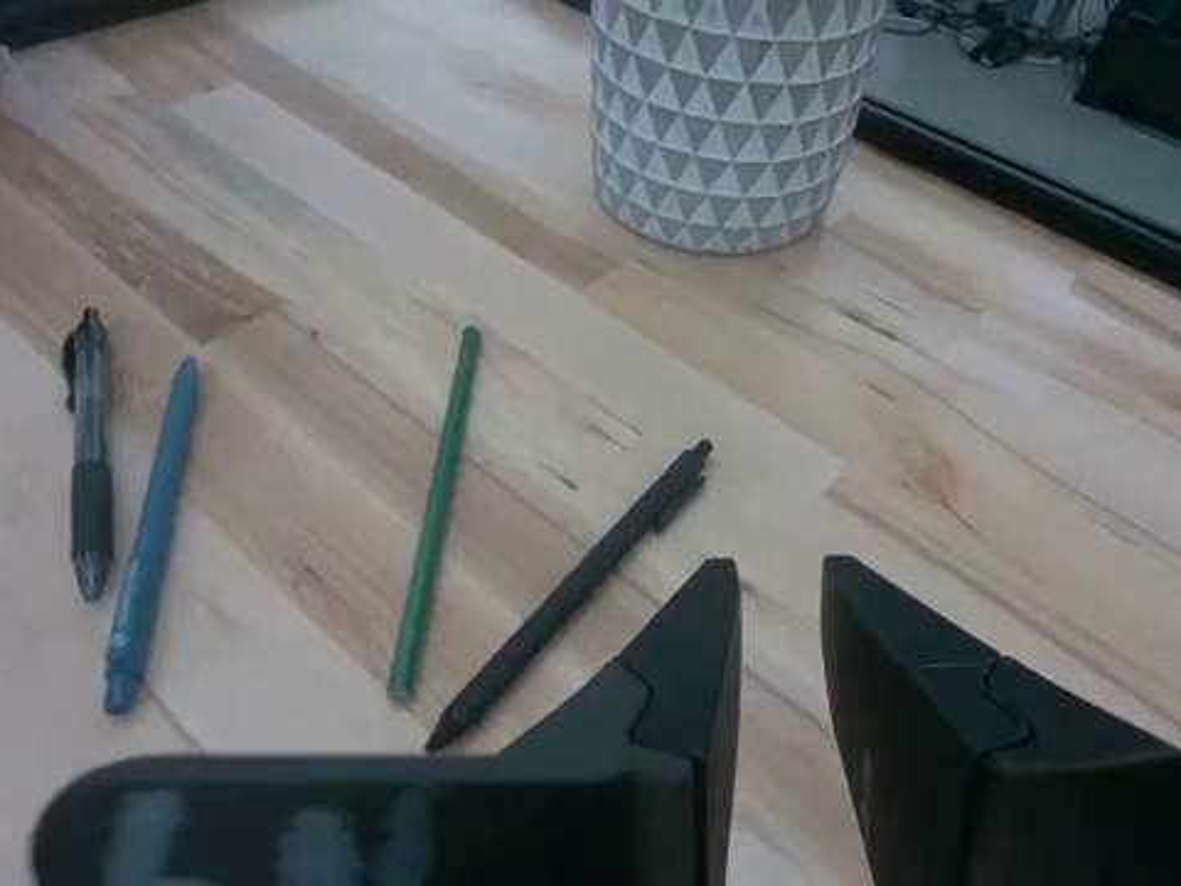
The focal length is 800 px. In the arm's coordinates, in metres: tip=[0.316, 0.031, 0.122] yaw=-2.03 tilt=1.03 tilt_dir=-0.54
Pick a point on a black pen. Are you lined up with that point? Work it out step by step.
Black pen: at (87, 348)
Where the gripper would land, going straight down: (676, 834)
Offset right in the image ≈ -0.233 m
Offset up in the image ≈ 0.167 m
Image right, in the arm's axes = (cos(yaw), sin(yaw)) = (cos(-2.03), sin(-2.03)) = (-0.443, -0.896)
Image up, in the arm's axes = (-sin(yaw), cos(yaw)) = (0.896, -0.443)
Move = offset right × image right + offset up × image up = -0.233 × (-0.443, -0.896) + 0.167 × (0.896, -0.443) = (0.253, 0.135) m
Target = tip + move = (0.316, 0.031) + (0.253, 0.135) = (0.569, 0.166) m
Length of the move = √(0.253² + 0.135²) = 0.287 m
Lined up (within 0.02 m)? 0.287 ≥ 0.02, so no
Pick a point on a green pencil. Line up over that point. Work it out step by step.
Green pencil: at (446, 466)
Where the gripper would land, going straight down: (676, 834)
Offset right in the image ≈ -0.088 m
Offset up in the image ≈ 0.124 m
Image right, in the arm's axes = (cos(yaw), sin(yaw)) = (cos(-2.03), sin(-2.03)) = (-0.443, -0.896)
Image up, in the arm's axes = (-sin(yaw), cos(yaw)) = (0.896, -0.443)
Move = offset right × image right + offset up × image up = -0.088 × (-0.443, -0.896) + 0.124 × (0.896, -0.443) = (0.150, 0.024) m
Target = tip + move = (0.316, 0.031) + (0.150, 0.024) = (0.466, 0.055) m
Length of the move = √(0.150² + 0.024²) = 0.152 m
Already lined up (within 0.02 m)? 0.152 ≥ 0.02, so no
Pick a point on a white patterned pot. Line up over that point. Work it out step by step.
White patterned pot: at (727, 75)
Where the gripper would land, going straight down: (676, 834)
Offset right in the image ≈ 0.007 m
Offset up in the image ≈ 0.270 m
Image right, in the arm's axes = (cos(yaw), sin(yaw)) = (cos(-2.03), sin(-2.03)) = (-0.443, -0.896)
Image up, in the arm's axes = (-sin(yaw), cos(yaw)) = (0.896, -0.443)
Move = offset right × image right + offset up × image up = 0.007 × (-0.443, -0.896) + 0.270 × (0.896, -0.443) = (0.239, -0.126) m
Target = tip + move = (0.316, 0.031) + (0.239, -0.126) = (0.555, -0.095) m
Length of the move = √(0.239² + (-0.126)²) = 0.270 m
Already lined up (within 0.02 m)? 0.270 ≥ 0.02, so no
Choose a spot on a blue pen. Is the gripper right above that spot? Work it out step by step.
Blue pen: at (156, 525)
Where the gripper would land, going straight down: (676, 834)
Offset right in the image ≈ -0.176 m
Offset up in the image ≈ 0.089 m
Image right, in the arm's axes = (cos(yaw), sin(yaw)) = (cos(-2.03), sin(-2.03)) = (-0.443, -0.896)
Image up, in the arm's axes = (-sin(yaw), cos(yaw)) = (0.896, -0.443)
Move = offset right × image right + offset up × image up = -0.176 × (-0.443, -0.896) + 0.089 × (0.896, -0.443) = (0.158, 0.118) m
Target = tip + move = (0.316, 0.031) + (0.158, 0.118) = (0.474, 0.149) m
Length of the move = √(0.158² + 0.118²) = 0.197 m
Lined up (within 0.02 m)? 0.197 ≥ 0.02, so no
